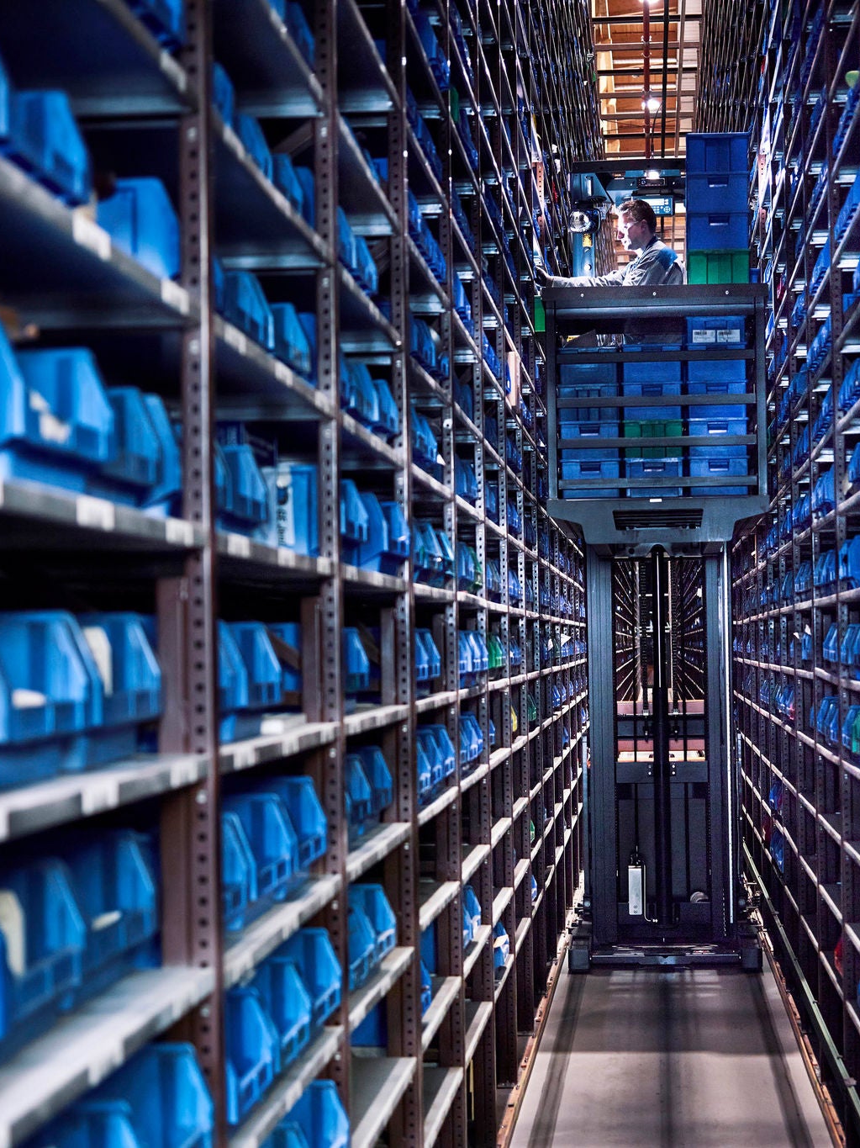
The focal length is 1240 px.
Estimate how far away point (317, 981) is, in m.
2.812
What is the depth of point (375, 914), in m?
3.422
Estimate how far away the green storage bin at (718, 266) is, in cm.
737.1
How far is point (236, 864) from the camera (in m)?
2.346
